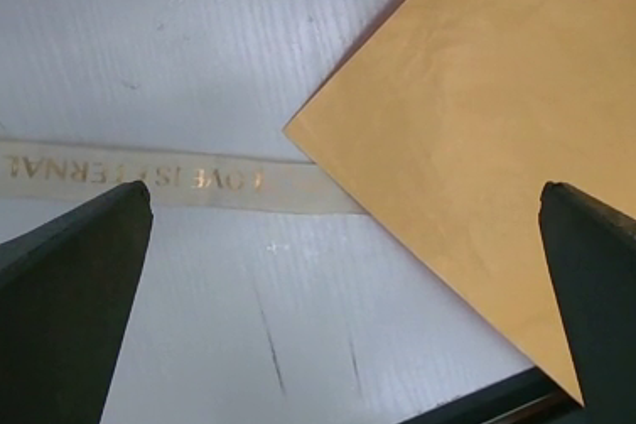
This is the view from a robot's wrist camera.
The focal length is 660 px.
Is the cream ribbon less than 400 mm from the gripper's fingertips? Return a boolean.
true
